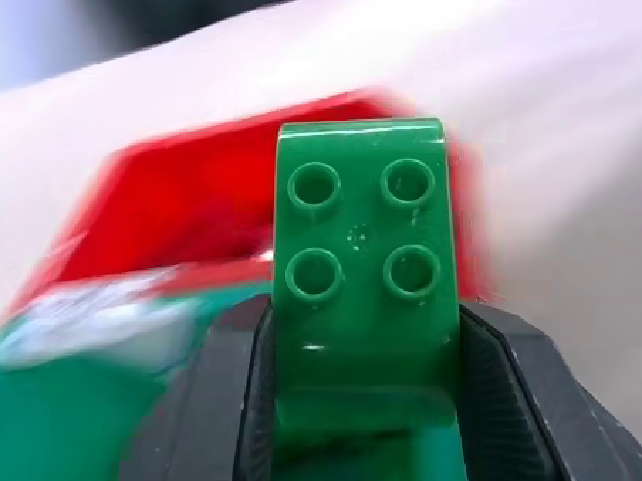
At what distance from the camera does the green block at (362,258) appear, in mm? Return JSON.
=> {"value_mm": 90}
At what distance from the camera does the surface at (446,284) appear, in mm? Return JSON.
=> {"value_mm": 87}
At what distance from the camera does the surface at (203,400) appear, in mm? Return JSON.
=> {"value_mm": 63}
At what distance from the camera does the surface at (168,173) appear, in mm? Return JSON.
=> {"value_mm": 291}
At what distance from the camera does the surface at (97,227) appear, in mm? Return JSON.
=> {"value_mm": 253}
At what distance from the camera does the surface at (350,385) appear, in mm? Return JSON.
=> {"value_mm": 87}
